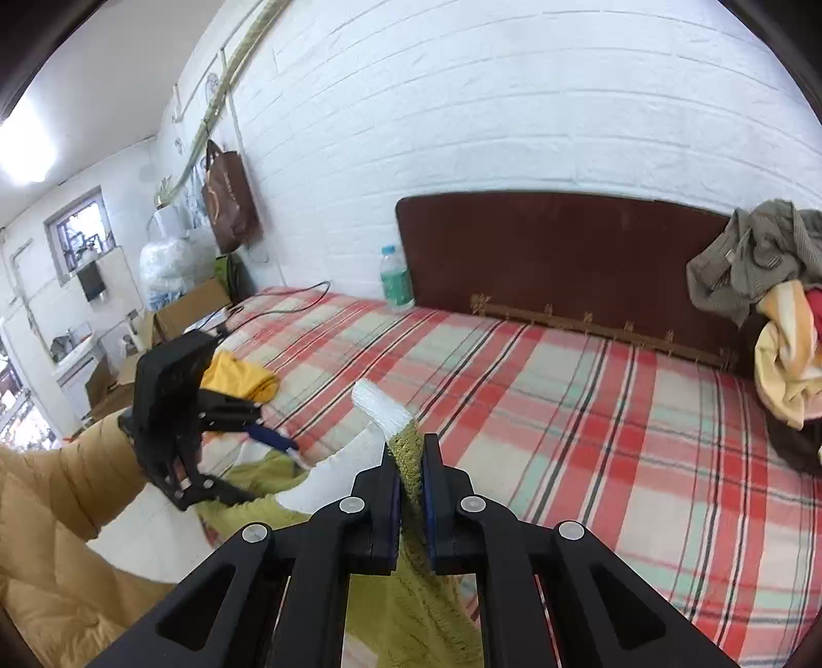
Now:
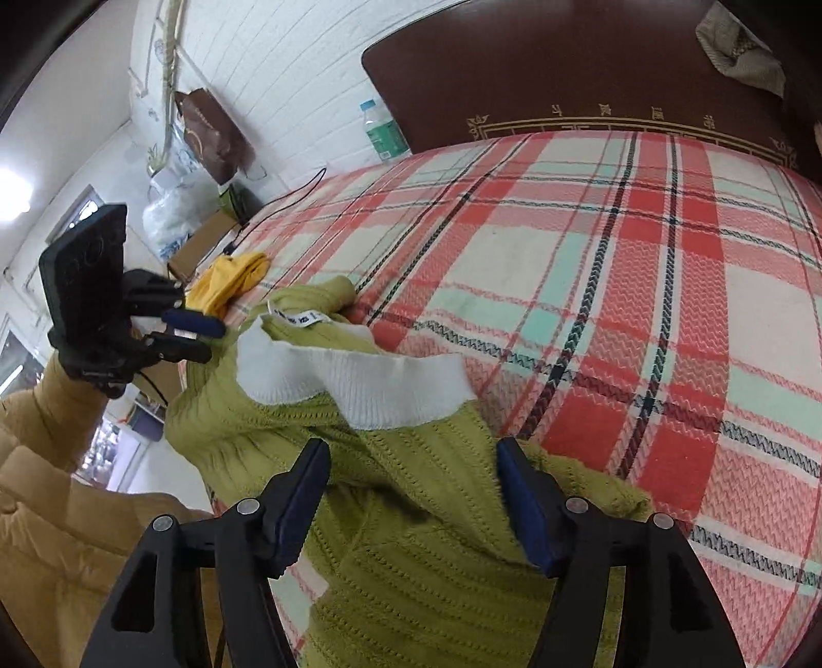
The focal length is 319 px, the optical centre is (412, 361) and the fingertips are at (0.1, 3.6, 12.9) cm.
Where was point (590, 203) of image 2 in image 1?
[555, 427]
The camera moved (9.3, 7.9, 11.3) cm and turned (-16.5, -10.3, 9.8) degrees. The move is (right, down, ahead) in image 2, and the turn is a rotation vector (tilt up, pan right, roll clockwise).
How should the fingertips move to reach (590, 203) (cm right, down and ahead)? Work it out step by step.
In image 1: (555, 427)
Lens distortion: too large to triangulate
Depth by eye ≈ 21.2 cm
Right of the camera ≈ 14.8 cm
Down from the camera ≈ -13.2 cm
From the fingertips = (right, down, depth) − fingertips = (14.8, -13.2, 21.2) − (0.1, 3.6, 12.9) = (14.7, -16.8, 8.3) cm
Between the fingers? no
